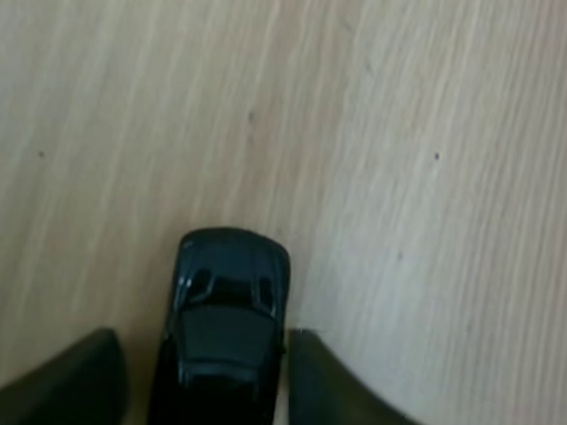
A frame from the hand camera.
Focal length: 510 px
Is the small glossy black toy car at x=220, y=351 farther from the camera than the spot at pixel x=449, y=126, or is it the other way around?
the spot at pixel x=449, y=126
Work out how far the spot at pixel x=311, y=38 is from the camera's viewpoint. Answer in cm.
~13.6 centimetres
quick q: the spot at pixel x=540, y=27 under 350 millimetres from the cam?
yes
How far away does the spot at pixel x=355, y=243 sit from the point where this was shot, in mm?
~135 millimetres
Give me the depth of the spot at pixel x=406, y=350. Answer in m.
~0.136 metres
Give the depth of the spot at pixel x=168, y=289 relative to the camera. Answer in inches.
~4.9 inches
